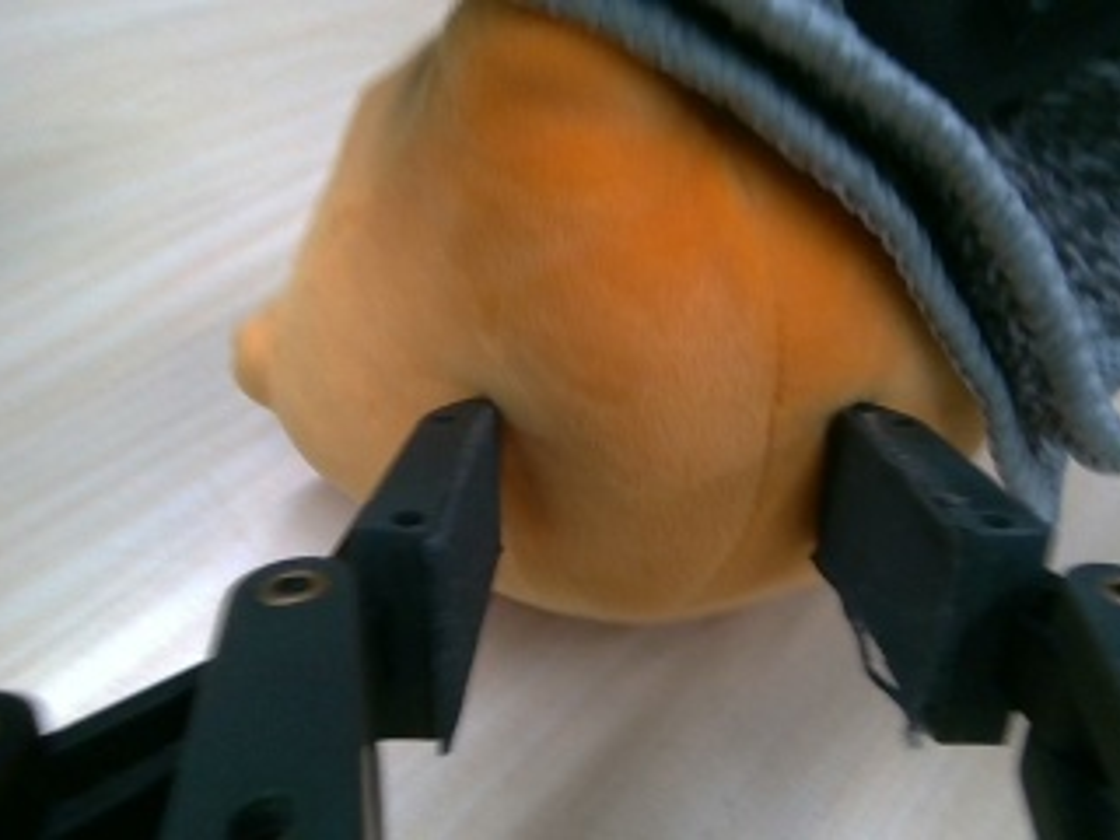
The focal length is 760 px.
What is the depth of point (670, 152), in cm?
9.9
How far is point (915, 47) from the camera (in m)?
0.086
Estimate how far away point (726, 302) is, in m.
0.102
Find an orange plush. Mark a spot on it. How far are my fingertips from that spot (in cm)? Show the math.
Where the fingertips would meet: at (663, 470), depth ≈ 11.4 cm
Orange plush: at (575, 260), depth ≈ 10.0 cm
Ahead = object depth − fingertip depth = 10.0 − 11.4 = -1.4 cm
Right of the fingertips ≈ -1.3 cm
Down from the fingertips ≈ -2.8 cm
Straight-line distance = √(ahead² + right² + down²) = √((-1.4)² + (-1.3)² + (-2.8)²) = 3.4 cm
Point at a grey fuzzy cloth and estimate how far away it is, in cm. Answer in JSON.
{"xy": [1097, 218], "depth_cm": 9.4}
